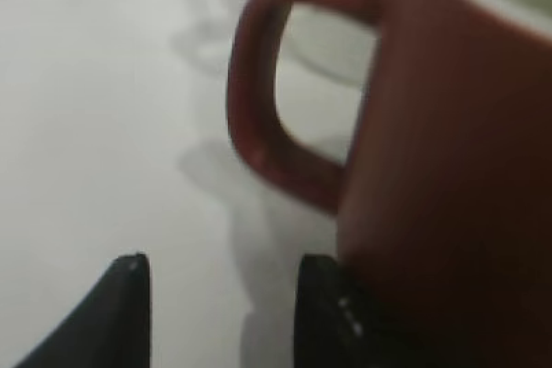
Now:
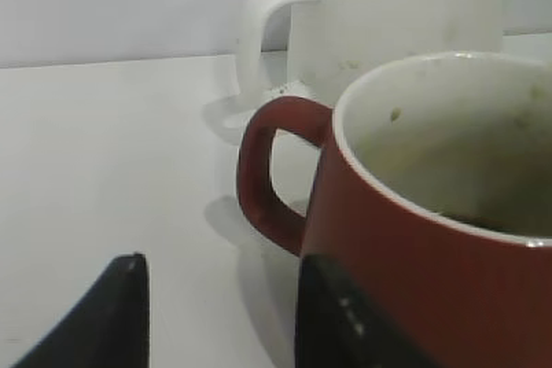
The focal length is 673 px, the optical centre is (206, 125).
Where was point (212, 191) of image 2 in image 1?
[189, 136]
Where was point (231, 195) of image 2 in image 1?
[217, 137]
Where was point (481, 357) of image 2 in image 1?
out of view
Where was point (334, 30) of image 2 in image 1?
out of view
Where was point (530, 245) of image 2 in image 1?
out of view
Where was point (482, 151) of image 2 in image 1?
out of view
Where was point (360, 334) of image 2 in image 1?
on the gripper
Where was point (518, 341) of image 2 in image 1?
out of view
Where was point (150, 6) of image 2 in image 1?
out of view
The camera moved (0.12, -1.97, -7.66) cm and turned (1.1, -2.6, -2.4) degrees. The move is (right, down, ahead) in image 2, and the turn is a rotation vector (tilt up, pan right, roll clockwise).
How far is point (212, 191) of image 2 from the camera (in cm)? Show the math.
Match in image 1: (189, 136)
Lens distortion: small
Without the rotation = (189, 136) rotated by (-1.1, 2.6, 2.4) degrees = (219, 149)
Shift in y = 149 - 191 = -42 px
Pixels from centre = 149 - 125 = 24 px
Depth = (focal length × move down - pixels from centre × move ahead) / shift = (673 × (-1.97) - 24 × (-7.66)) / (-42) = (-1325.81 - (-183.84)) / (-42) = -1141.97 / (-42) = 27.2 cm
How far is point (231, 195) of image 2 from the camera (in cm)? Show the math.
Match in image 1: (217, 137)
Lens distortion: small
Without the rotation = (217, 137) rotated by (-1.1, 2.6, 2.4) degrees = (247, 151)
Shift in y = 151 - 195 = -44 px
Pixels from centre = 151 - 125 = 26 px
Depth = (focal length × move down - pixels from centre × move ahead) / shift = (673 × (-1.97) - 26 × (-7.66)) / (-44) = (-1325.81 - (-199.16)) / (-44) = -1126.65 / (-44) = 25.6 cm
